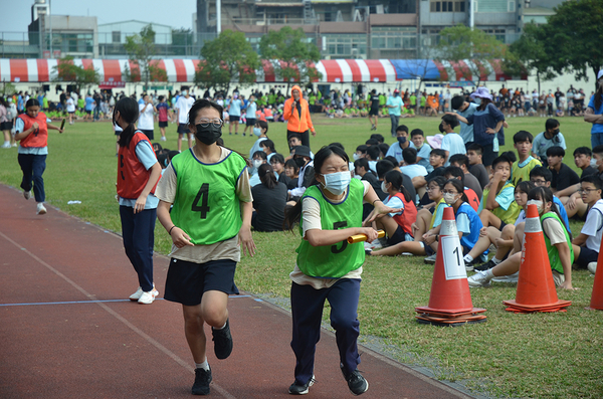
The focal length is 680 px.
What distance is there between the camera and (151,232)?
6.72 metres

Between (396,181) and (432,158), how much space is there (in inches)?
91.7

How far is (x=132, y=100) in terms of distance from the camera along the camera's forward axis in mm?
6277

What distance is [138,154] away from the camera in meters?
6.45

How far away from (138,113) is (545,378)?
417 centimetres

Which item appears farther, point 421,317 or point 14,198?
point 14,198

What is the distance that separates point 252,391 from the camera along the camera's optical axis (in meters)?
4.58

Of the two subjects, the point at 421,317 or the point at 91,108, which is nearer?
the point at 421,317

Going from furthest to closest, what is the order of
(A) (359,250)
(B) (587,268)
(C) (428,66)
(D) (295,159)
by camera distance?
(C) (428,66) → (D) (295,159) → (B) (587,268) → (A) (359,250)

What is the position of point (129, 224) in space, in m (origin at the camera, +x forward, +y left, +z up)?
(6.69, 1.70, -0.25)

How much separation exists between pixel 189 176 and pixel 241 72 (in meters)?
59.6

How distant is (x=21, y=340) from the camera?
18.6ft

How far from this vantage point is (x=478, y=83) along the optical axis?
64438 mm

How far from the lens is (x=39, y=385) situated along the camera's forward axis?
4672 millimetres

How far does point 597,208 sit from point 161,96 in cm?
2561

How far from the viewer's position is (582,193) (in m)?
8.25

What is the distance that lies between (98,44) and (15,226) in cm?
6770

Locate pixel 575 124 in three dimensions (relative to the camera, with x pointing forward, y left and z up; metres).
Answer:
(37.88, -15.29, 4.21)

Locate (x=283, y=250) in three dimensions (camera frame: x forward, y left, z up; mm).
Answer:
(9625, 250, -727)

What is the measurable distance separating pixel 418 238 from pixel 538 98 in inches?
2035

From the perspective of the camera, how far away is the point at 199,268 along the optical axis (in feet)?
14.6

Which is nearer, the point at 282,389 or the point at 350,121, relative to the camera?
the point at 282,389

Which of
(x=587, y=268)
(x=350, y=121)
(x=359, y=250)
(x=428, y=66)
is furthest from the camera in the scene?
(x=428, y=66)
